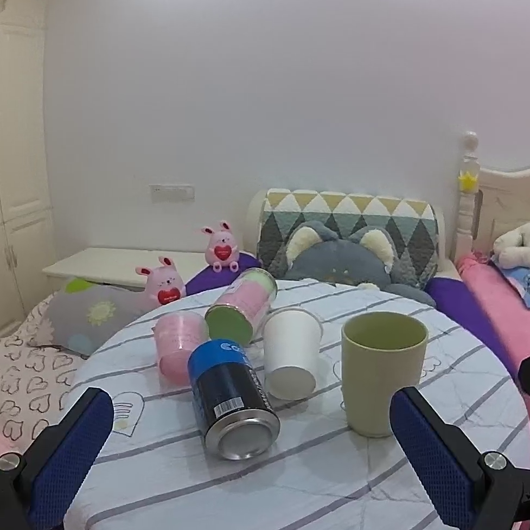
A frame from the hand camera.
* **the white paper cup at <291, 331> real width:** 2.3 inches
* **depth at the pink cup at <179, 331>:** 14.6 inches
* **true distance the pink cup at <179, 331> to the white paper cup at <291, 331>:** 4.9 inches
